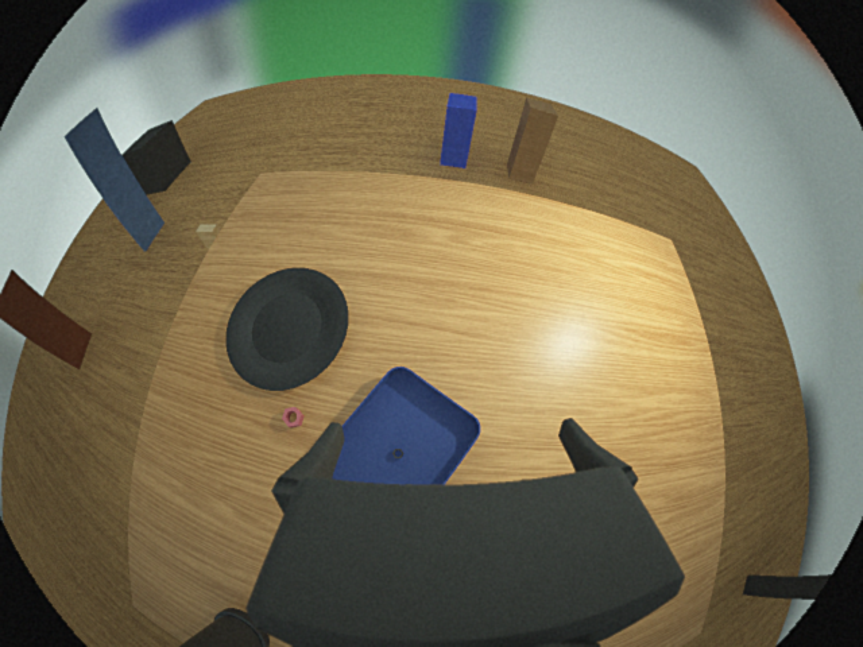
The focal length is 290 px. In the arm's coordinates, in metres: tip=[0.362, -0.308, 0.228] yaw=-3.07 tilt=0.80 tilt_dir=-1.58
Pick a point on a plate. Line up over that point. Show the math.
Plate: pixel (286, 329)
Where the gripper would land if lowered vertically: (424, 451)
Error right in the image ≈ -0.218 m
Error up in the image ≈ 0.168 m
Image right, in the arm's axes = (cos(yaw), sin(yaw)) = (cos(-3.07), sin(-3.07)) = (-0.997, -0.072)
Image up, in the arm's axes = (-sin(yaw), cos(yaw)) = (0.072, -0.997)
Move = error right × image right + error up × image up = -0.218 × (-0.997, -0.072) + 0.168 × (0.072, -0.997) = (0.229, -0.152) m
Goal = tip + move = (0.362, -0.308) + (0.229, -0.152) = (0.591, -0.460) m
Length of the move = √(0.229² + (-0.152)²) = 0.275 m
Lined up to begin with (within 0.02 m)? 0.275 ≥ 0.02, so no
